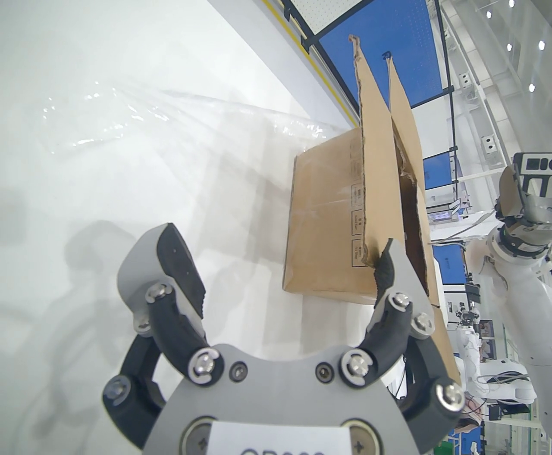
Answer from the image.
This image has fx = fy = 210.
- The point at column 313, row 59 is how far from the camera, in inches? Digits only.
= 80.9
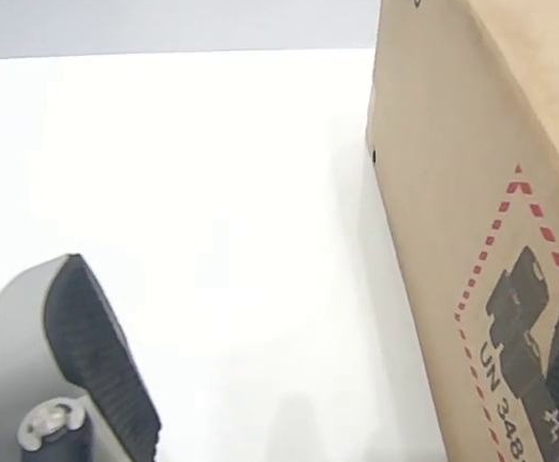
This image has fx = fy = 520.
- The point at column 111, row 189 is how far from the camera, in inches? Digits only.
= 13.6
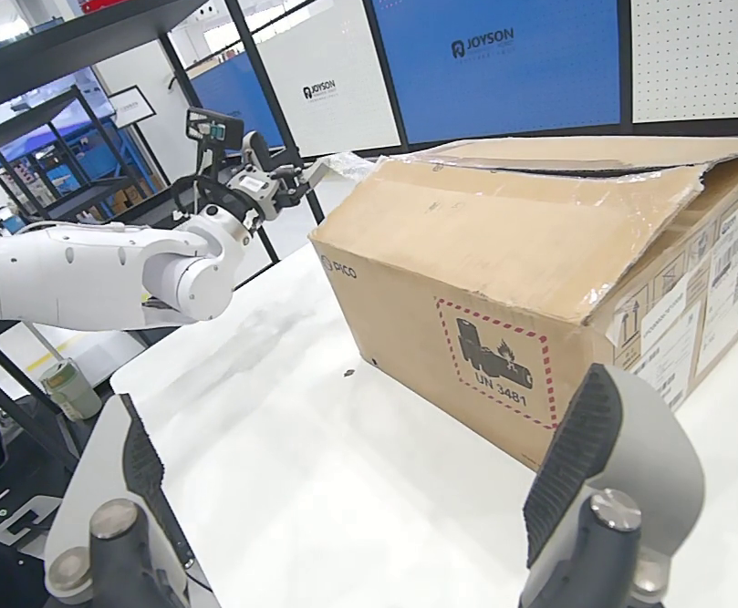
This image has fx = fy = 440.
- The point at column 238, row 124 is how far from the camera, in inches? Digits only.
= 20.5
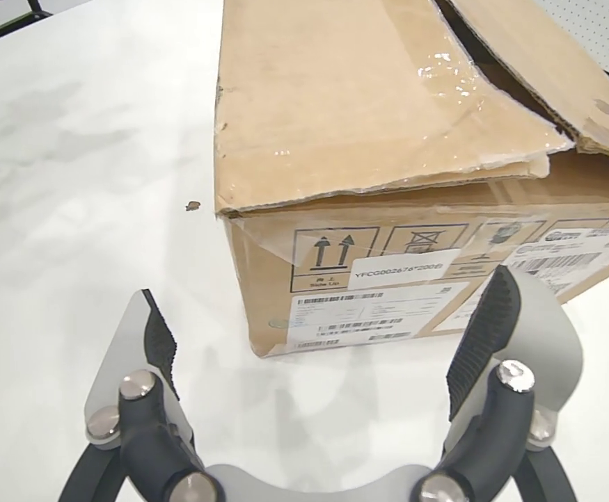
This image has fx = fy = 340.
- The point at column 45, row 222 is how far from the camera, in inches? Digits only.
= 11.7
